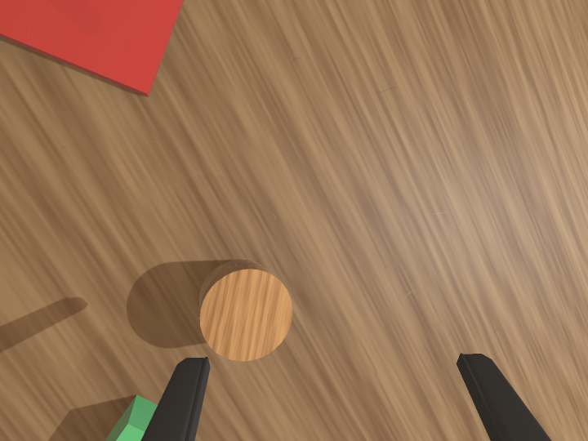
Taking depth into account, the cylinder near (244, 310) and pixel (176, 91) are 10.4 centimeters apart.
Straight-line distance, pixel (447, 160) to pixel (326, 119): 7.8 centimeters.
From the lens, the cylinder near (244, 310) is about 14.7 centimeters away.
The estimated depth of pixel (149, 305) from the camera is 16.2 centimeters.
